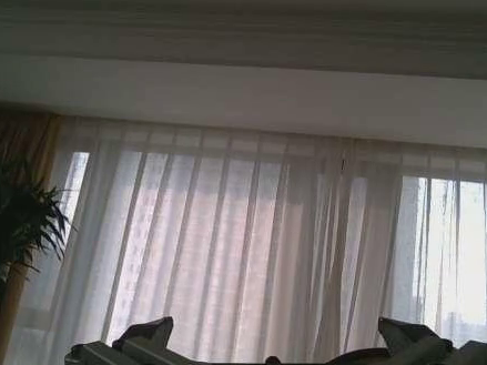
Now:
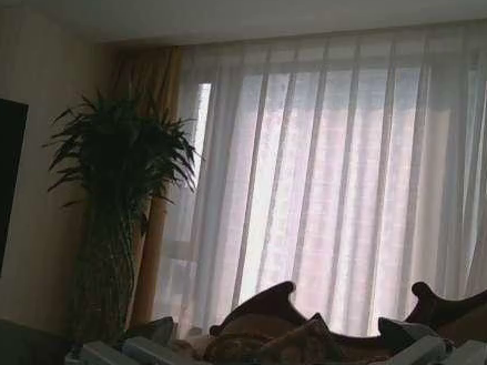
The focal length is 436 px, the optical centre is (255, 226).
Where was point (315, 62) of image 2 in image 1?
[192, 148]
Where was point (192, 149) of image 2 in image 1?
[64, 218]
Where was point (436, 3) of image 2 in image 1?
[294, 119]
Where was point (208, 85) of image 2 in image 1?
[85, 155]
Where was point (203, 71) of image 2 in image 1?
[82, 142]
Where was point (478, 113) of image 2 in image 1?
[324, 210]
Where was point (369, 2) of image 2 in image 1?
[241, 109]
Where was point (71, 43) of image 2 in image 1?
out of view
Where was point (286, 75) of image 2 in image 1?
[164, 156]
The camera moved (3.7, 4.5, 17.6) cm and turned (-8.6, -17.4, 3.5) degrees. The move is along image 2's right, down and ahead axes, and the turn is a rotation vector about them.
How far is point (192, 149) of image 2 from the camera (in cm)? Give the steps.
In image 1: (64, 218)
Lens distortion: small
Corrected for the turn = (64, 218) rotated by (8.6, 17.4, -3.5) degrees = (204, 162)
Disparity in y = 162 - 149 = 13 px
Pixels from centre = 162 - 226 = -64 px
Depth = (focal length * move down - pixels from centre * move ahead) / disparity = (436 * 4.5 - (-64) * 17.6) / 13 = (1962 - (-1126.4)) / 13 = 3088.4 / 13 = 237.6 cm
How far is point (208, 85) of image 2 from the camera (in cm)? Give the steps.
In image 1: (85, 155)
Lens distortion: small
Corrected for the turn = (85, 155) rotated by (8.6, 17.4, -3.5) degrees = (217, 99)
Disparity in y = 99 - 85 = 14 px
Pixels from centre = 99 - 226 = -127 px
Depth = (focal length * move down - pixels from centre * move ahead) / disparity = (436 * 4.5 - (-127) * 17.6) / 14 = (1962 - (-2235.2)) / 14 = 4197.2 / 14 = 299.8 cm
